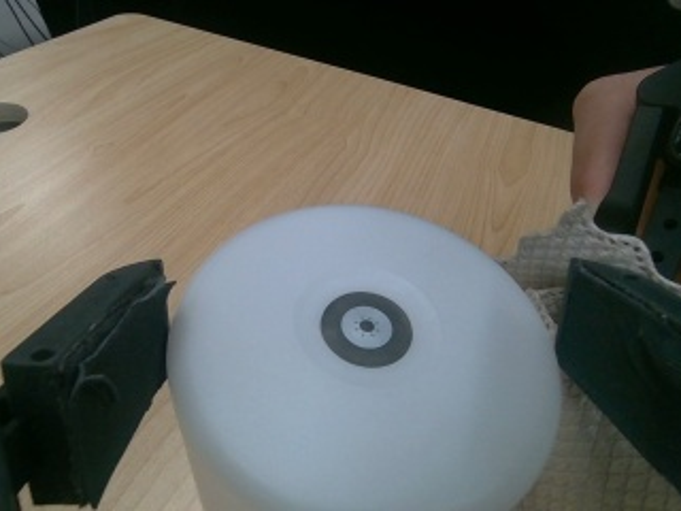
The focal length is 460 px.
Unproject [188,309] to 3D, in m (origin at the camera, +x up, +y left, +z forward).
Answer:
(-0.010, 0.028, 0.084)

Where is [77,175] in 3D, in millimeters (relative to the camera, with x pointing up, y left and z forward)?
(55, 180, 305)

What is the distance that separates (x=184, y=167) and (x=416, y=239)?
0.880 feet

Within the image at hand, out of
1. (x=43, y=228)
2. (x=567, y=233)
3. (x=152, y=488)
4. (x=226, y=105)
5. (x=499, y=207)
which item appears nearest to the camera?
(x=567, y=233)

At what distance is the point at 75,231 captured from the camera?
26.9 cm

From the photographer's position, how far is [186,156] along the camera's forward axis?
336 mm

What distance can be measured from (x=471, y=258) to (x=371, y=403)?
39mm

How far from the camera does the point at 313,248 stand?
0.098 metres

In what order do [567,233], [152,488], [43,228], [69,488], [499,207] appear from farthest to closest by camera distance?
1. [499,207]
2. [43,228]
3. [152,488]
4. [567,233]
5. [69,488]

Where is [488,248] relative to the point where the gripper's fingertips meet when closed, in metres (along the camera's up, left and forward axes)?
(0.012, -0.093, 0.193)

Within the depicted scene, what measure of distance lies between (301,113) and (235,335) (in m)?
0.348

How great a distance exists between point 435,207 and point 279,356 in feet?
0.883

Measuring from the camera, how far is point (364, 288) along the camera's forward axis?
87 millimetres

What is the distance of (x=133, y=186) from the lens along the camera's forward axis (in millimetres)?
305

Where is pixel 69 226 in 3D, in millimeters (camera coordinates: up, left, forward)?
(18, 166, 271)

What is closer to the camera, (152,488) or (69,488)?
(69,488)

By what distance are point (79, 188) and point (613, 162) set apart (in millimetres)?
298

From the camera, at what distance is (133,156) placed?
0.328 meters

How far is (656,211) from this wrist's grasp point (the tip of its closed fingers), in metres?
0.087

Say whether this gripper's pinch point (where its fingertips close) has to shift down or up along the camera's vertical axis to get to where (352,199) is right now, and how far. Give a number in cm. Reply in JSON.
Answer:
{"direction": "up", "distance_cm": 4.7}

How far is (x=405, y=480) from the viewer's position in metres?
0.069

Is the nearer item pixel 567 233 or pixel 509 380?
pixel 509 380

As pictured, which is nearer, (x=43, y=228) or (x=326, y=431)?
(x=326, y=431)

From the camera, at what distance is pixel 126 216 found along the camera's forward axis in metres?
0.284

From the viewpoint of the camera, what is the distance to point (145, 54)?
448mm

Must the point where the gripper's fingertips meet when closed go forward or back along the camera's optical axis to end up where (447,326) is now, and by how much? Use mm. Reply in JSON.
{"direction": "back", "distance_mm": 30}

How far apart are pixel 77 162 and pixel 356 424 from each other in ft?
1.054
